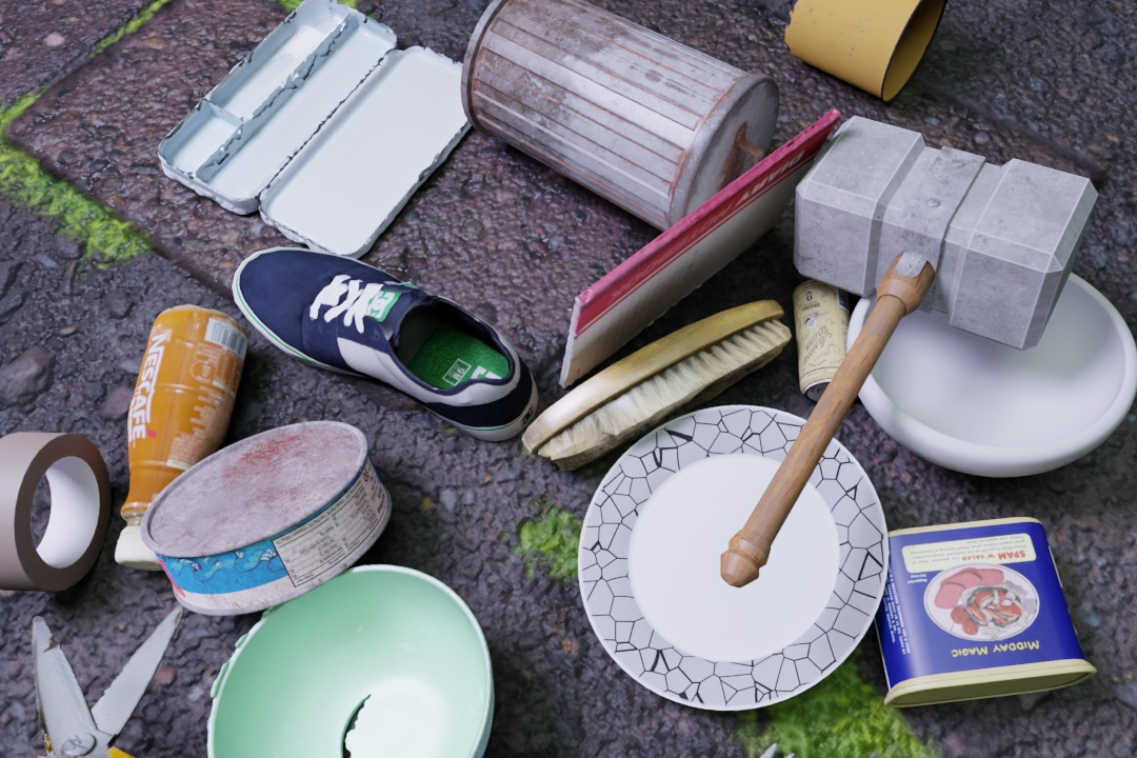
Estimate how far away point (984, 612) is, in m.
0.543
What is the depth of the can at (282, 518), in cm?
56.6
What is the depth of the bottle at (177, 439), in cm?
61.7
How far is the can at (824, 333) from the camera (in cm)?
66.4
